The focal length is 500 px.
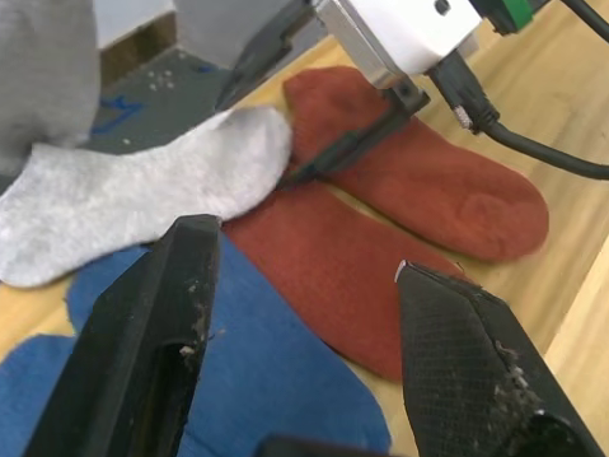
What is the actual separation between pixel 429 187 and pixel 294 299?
4.02 inches

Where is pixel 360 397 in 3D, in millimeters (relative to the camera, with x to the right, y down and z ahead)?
(25, 75, 222)

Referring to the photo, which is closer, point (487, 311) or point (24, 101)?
point (487, 311)

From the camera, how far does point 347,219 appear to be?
281 millimetres

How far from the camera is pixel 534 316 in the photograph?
0.825ft

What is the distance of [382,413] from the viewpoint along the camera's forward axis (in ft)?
0.720

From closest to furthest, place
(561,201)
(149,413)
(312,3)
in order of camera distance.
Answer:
1. (149,413)
2. (312,3)
3. (561,201)

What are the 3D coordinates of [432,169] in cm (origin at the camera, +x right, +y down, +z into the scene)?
(7.4, -3.4, 29.4)

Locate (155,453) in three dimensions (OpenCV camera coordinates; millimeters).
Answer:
(-20, 30, 64)

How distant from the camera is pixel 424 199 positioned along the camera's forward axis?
28.6cm

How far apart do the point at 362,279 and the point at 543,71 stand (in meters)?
0.207

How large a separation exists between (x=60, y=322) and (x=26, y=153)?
9.6 centimetres

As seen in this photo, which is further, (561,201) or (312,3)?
(561,201)

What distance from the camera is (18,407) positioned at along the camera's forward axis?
200mm

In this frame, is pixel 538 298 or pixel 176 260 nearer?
pixel 176 260

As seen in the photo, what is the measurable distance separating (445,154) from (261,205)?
0.113 m

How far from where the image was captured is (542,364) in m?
0.067

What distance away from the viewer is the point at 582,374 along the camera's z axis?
0.234 m

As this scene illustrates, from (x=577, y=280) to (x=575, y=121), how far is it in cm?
11.3

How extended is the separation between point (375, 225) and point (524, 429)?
0.717 ft

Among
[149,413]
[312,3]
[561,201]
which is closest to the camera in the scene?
[149,413]

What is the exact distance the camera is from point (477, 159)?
29.3 centimetres

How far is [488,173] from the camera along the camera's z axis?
28.4 cm
